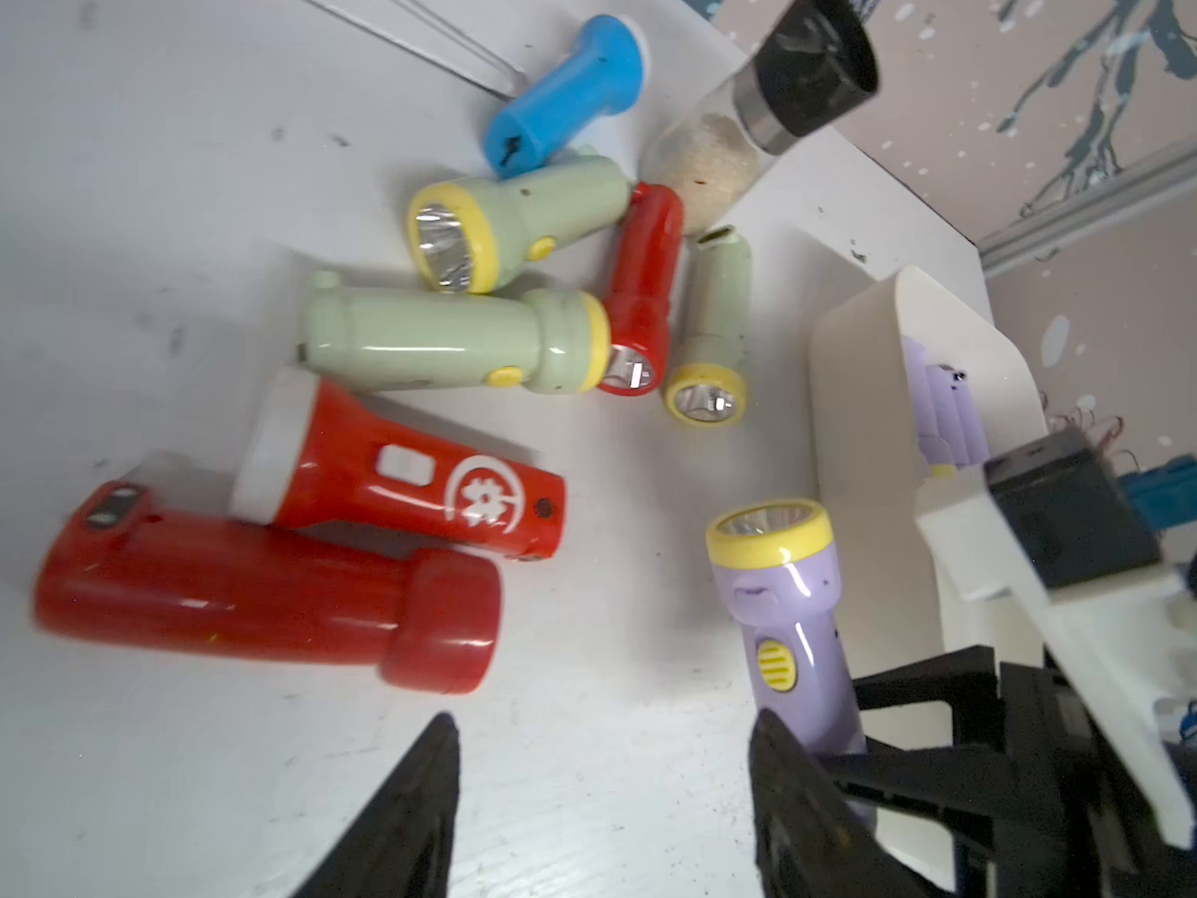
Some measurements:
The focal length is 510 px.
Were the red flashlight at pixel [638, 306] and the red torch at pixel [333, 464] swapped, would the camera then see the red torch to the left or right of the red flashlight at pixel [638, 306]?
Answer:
right
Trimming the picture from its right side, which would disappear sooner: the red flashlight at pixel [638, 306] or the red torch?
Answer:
the red flashlight
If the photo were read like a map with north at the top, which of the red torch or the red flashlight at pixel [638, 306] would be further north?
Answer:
the red flashlight
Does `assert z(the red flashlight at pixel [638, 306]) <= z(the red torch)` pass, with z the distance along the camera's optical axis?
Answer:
no
